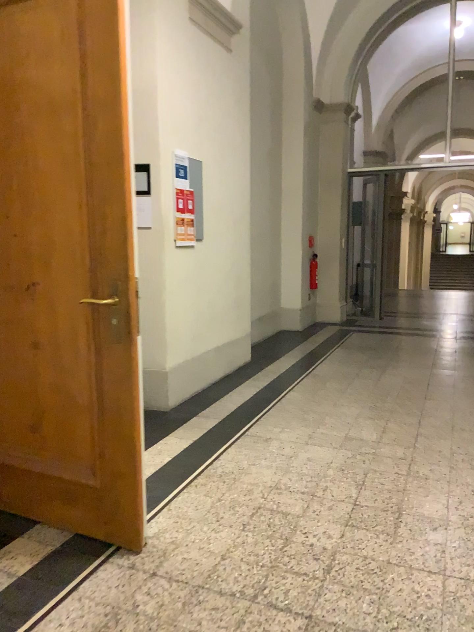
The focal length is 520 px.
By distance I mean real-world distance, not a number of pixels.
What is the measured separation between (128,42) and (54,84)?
1445 millimetres

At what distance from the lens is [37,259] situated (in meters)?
2.17

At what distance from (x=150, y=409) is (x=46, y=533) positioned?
1.51 meters

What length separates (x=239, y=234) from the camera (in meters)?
4.93

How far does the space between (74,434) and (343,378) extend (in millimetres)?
2899

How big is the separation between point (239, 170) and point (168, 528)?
3.43 meters

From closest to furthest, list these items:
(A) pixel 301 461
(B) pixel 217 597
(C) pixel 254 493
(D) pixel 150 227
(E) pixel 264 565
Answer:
(B) pixel 217 597, (E) pixel 264 565, (C) pixel 254 493, (A) pixel 301 461, (D) pixel 150 227

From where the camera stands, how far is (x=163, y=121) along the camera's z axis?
354 centimetres

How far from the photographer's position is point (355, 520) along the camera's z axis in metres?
2.29

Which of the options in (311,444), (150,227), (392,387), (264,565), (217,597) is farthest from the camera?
(392,387)

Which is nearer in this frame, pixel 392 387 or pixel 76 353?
pixel 76 353

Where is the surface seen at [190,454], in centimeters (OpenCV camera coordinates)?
(-27, 84, 303)

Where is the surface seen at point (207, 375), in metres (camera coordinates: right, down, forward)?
(-0.24, 0.56, 4.45)

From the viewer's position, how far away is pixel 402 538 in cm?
216

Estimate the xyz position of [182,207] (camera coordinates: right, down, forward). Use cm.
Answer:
(-39, -75, 386)

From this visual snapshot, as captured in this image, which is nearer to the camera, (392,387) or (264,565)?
(264,565)

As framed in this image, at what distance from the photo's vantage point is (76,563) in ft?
6.61

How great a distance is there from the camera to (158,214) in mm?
3553

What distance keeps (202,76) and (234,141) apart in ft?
2.43

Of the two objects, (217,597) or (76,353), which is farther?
(76,353)

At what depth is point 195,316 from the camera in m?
4.16

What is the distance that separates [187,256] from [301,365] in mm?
1685

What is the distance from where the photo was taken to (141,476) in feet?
7.27
